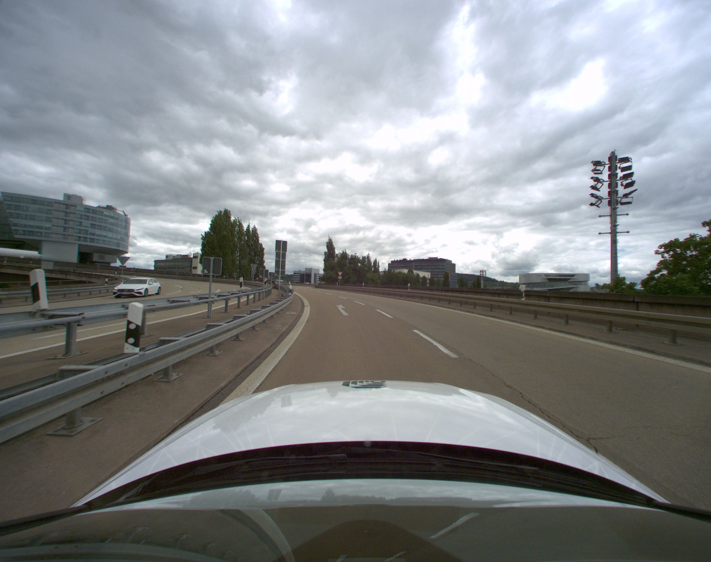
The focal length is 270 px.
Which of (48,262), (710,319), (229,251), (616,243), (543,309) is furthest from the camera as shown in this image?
(48,262)

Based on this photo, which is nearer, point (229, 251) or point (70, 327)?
point (70, 327)

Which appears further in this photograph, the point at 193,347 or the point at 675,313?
the point at 675,313

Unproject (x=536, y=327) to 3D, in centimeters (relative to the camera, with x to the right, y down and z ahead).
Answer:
(556, 149, 839)

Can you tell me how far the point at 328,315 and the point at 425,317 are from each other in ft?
14.2

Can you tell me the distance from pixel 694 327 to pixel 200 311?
546 inches

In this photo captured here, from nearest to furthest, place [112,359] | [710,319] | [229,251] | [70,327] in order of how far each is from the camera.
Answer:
[112,359] → [70,327] → [710,319] → [229,251]

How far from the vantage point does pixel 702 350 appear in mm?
5146

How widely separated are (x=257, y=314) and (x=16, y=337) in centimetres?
472

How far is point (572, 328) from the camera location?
25.5 ft

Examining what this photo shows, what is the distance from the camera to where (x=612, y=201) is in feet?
77.3

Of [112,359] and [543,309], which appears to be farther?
[543,309]

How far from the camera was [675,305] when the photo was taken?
6.50 metres

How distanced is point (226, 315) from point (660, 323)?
11118 millimetres

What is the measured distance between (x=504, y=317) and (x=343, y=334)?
21.4ft

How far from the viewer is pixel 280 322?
961 centimetres

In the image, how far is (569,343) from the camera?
243 inches

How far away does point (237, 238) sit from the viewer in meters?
74.3

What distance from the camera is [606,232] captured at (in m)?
23.6

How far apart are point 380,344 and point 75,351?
548cm

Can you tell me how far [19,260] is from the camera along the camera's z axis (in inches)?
2533

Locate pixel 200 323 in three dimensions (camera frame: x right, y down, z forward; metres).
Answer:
(-4.06, 1.12, 6.76)

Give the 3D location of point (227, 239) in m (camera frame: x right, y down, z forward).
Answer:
(-28.23, -8.40, 56.45)
